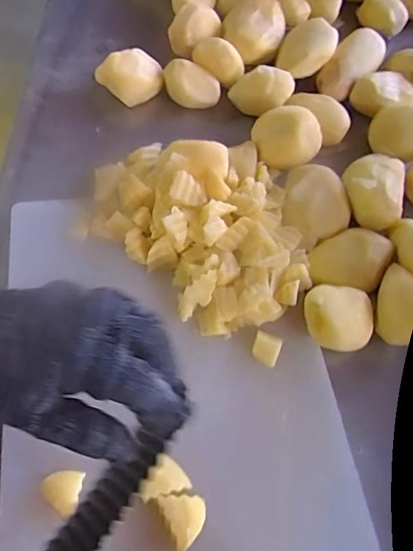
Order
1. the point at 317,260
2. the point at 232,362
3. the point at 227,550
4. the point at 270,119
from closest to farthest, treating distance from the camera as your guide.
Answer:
the point at 227,550, the point at 232,362, the point at 317,260, the point at 270,119

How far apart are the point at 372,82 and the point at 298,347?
315 millimetres

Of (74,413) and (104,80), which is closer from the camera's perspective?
(74,413)

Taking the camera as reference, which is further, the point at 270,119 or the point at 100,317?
the point at 270,119

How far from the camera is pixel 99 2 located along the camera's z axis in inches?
23.23

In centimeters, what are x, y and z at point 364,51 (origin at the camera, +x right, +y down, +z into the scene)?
(18.5, -26.2, 54.0)

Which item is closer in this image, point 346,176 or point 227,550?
point 227,550

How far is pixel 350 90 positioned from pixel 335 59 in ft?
0.137

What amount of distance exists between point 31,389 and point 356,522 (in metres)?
0.247

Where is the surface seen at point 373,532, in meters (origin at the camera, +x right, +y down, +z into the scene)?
(0.115, 0.177, 0.339)

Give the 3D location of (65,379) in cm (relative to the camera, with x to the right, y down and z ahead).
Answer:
(-6.8, 4.9, 22.4)

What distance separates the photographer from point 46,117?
1.621 feet

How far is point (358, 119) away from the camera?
1.733 feet

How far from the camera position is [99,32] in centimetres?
55.8

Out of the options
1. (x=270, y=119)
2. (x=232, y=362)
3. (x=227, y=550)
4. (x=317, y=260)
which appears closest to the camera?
(x=227, y=550)

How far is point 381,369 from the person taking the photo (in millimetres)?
443

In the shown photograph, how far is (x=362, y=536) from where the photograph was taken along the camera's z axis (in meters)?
0.334

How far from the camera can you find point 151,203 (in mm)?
413

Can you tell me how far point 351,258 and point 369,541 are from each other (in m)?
0.215

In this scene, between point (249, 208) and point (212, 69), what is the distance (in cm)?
19.6

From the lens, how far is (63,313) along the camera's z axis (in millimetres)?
237

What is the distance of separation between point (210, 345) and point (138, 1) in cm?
49.1

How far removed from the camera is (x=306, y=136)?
453 mm
